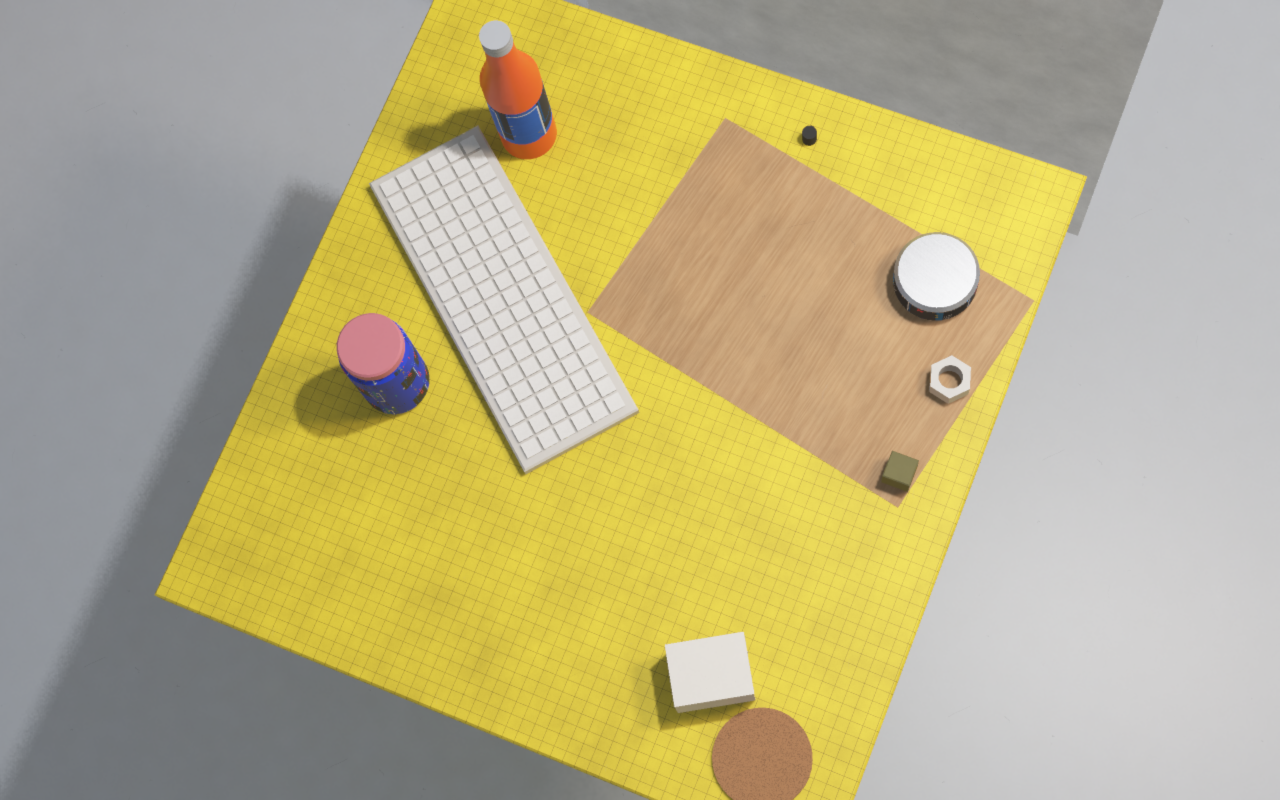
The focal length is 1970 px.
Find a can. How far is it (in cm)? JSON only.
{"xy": [936, 276], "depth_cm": 196.7}
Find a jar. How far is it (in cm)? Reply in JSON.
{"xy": [382, 363], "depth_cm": 189.0}
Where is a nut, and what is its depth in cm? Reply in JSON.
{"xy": [956, 368], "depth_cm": 196.1}
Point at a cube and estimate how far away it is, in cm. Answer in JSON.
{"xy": [900, 471], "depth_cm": 192.4}
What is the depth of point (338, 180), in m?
2.961
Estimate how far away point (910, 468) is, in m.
1.924
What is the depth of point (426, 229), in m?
2.047
